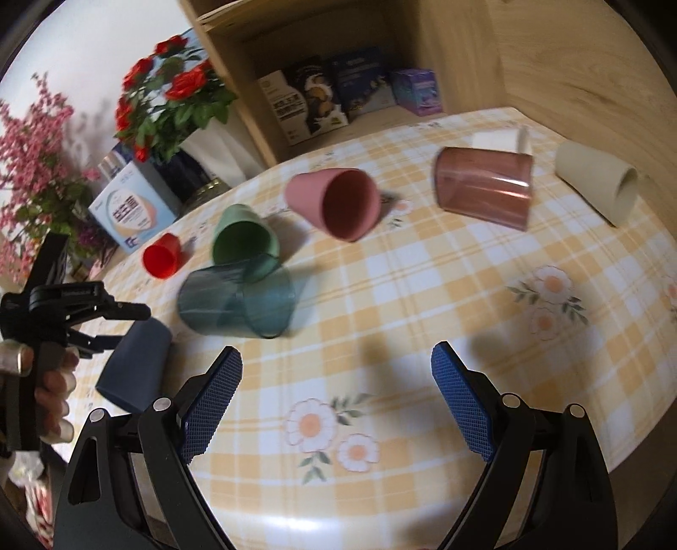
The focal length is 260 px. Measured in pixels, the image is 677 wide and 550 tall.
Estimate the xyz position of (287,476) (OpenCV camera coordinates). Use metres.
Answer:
(-0.032, 0.134, 0.140)

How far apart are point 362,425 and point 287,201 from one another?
25.1cm

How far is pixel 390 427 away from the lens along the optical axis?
14.3 centimetres

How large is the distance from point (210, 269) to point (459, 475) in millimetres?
242

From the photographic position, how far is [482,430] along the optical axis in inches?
2.48

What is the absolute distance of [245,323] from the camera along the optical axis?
18.1 cm

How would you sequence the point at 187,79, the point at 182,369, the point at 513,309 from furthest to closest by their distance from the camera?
the point at 187,79
the point at 182,369
the point at 513,309

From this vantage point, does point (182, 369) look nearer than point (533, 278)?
No

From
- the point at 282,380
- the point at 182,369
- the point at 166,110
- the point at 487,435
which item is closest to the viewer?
the point at 487,435

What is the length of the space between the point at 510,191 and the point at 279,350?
239 mm

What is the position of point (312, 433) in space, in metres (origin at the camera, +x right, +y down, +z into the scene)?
(-0.015, 0.105, 0.157)

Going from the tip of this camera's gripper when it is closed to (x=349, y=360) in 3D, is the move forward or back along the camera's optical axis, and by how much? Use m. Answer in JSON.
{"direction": "forward", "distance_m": 0.056}

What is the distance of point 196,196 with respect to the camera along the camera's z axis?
2.347 ft

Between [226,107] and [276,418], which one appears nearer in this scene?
[276,418]

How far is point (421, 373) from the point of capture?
0.524ft

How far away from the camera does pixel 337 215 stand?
0.275 m

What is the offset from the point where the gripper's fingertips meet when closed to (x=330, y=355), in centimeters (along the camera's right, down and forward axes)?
(-0.4, 2.0, 6.4)

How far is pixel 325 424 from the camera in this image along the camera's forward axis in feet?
0.520

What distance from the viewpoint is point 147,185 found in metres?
0.553

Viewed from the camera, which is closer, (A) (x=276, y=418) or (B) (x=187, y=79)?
(A) (x=276, y=418)

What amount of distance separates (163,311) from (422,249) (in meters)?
0.350

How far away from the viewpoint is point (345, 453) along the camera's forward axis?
142mm

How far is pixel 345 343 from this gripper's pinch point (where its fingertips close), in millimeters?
68

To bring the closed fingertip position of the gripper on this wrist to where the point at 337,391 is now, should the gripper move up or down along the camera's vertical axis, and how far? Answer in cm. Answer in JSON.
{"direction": "down", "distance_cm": 4.1}

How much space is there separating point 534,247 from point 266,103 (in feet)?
2.103

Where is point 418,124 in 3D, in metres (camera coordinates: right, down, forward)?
(0.166, -0.308, 0.431)

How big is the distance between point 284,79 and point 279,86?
2.2 cm
